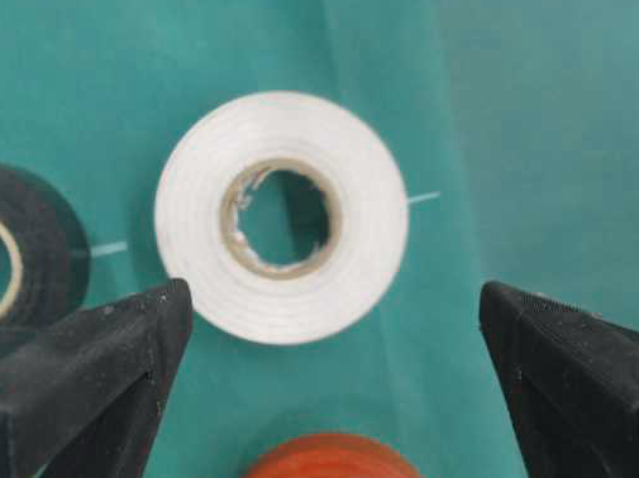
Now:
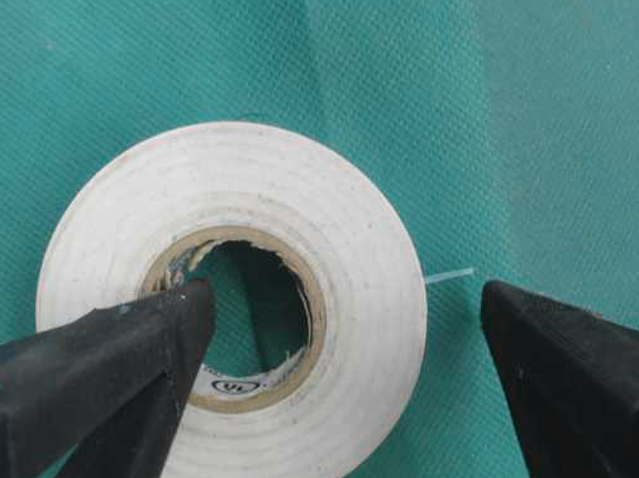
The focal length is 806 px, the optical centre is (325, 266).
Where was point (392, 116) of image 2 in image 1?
[384, 91]
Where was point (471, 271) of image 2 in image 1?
[436, 194]
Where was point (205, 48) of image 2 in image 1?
[261, 46]
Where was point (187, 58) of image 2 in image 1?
[249, 53]
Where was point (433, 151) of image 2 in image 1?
[411, 114]
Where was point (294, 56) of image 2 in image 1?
[319, 51]
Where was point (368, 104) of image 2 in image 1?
[368, 83]
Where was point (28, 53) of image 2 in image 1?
[144, 50]
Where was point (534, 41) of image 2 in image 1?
[477, 42]
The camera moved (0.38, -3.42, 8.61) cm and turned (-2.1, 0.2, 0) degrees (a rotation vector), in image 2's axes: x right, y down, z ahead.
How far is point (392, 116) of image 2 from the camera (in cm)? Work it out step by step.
Same point in image 1: (384, 91)
Lens distortion: small
With the camera's turn undone = (384, 91) rotated by (2.1, -0.2, 0) degrees = (382, 60)
Parallax in y = 60 − 116 = -56 px
Pixels from centre = 60 − 266 = -206 px
Depth = (focal length × move down − pixels from centre × move ahead) / parallax = (806 × (-3.42) − (-206) × 8.61) / (-56) = (-2756.52 − (-1773.66)) / (-56) = -982.86 / (-56) = 17.6 cm
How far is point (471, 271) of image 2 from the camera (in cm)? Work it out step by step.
Same point in image 1: (436, 194)
Lens distortion: small
With the camera's turn undone = (436, 194) rotated by (2.1, -0.2, 0) degrees = (434, 164)
Parallax in y = 164 − 271 = -107 px
Pixels from centre = 164 − 266 = -102 px
Depth = (focal length × move down − pixels from centre × move ahead) / parallax = (806 × (-3.42) − (-102) × 8.61) / (-107) = (-2756.52 − (-878.22)) / (-107) = -1878.3 / (-107) = 17.6 cm
